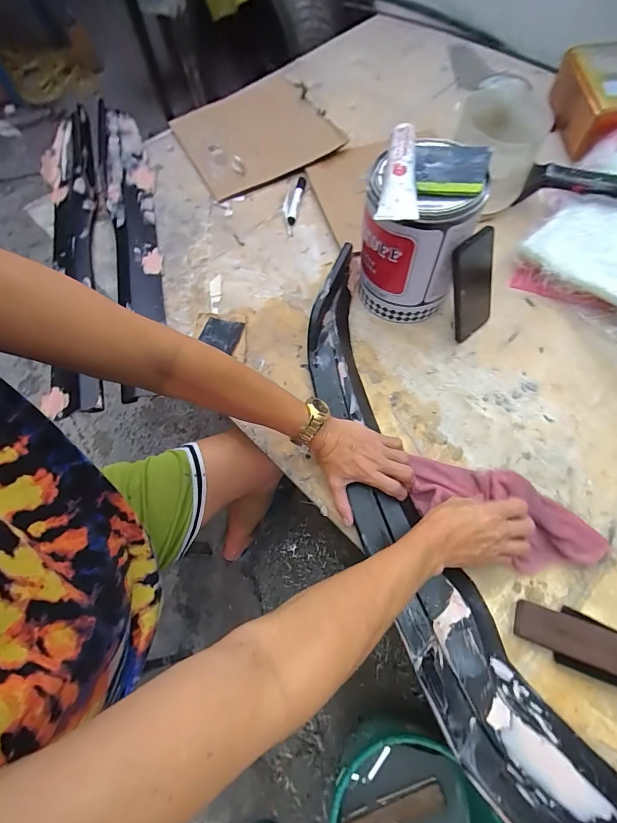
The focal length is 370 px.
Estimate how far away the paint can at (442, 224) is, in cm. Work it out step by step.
Opposite edges: (432, 139), (413, 322)
Physical size across the view: about 29.1 cm
Size in pixels = sqrt((432 - 413)^2 + (322 - 139)^2) = 184 px
Depth = focal length * physical size / size in pixels = 370 * 29.1 / 184 = 58.5 cm
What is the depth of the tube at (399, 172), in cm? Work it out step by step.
Opposite edges: (396, 125), (396, 221)
Physical size across the view: about 12.2 cm
Size in pixels = 221 - 125 = 96 px
Depth = focal length * physical size / size in pixels = 370 * 12.2 / 96 = 47.0 cm
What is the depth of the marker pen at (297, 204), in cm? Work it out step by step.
Opposite edges: (303, 176), (288, 225)
Physical size across the view: about 10.8 cm
Size in pixels = sqrt((303 - 288)^2 + (225 - 176)^2) = 51 px
Depth = focal length * physical size / size in pixels = 370 * 10.8 / 51 = 78.4 cm
